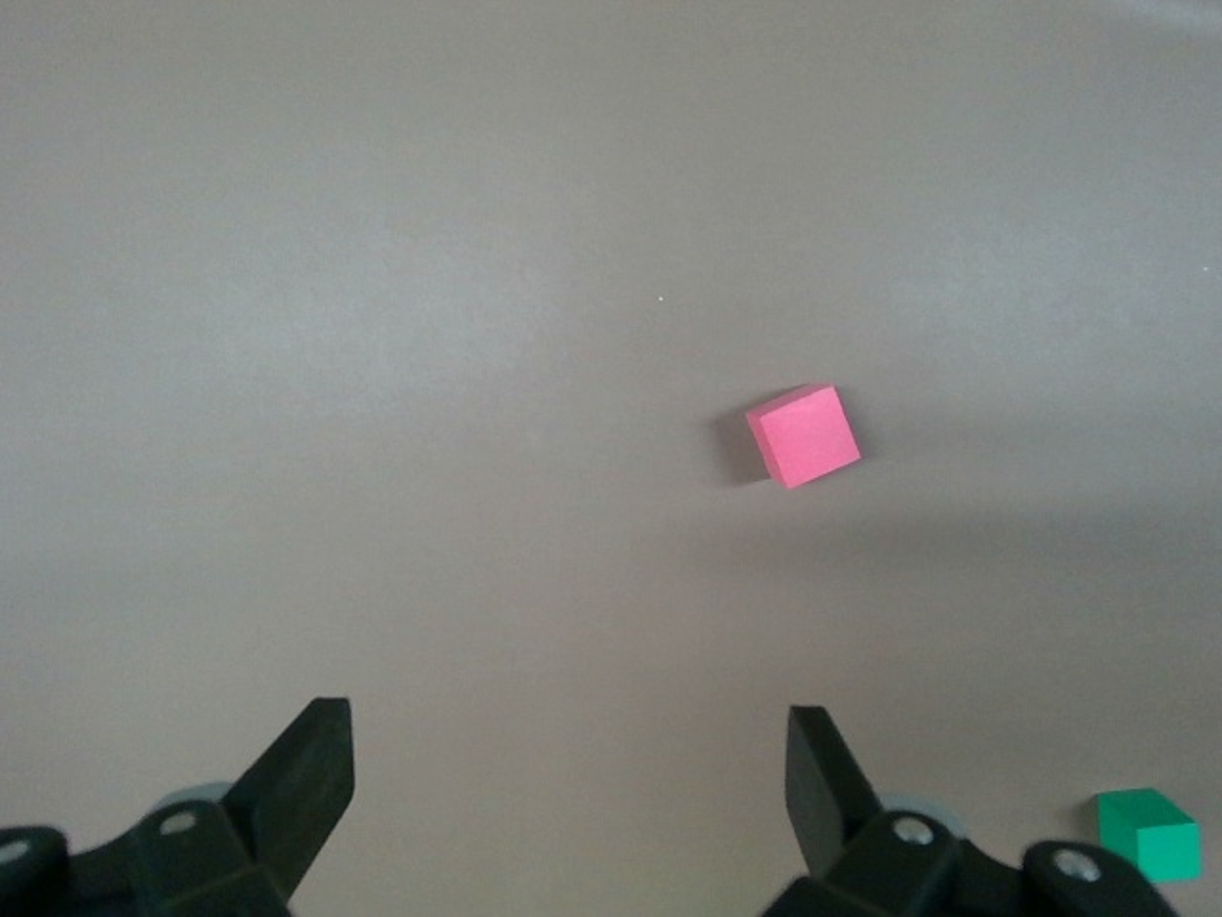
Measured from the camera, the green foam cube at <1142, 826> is 60.1cm away.
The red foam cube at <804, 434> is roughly 6.5cm across.
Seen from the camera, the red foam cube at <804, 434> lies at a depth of 54.5cm.
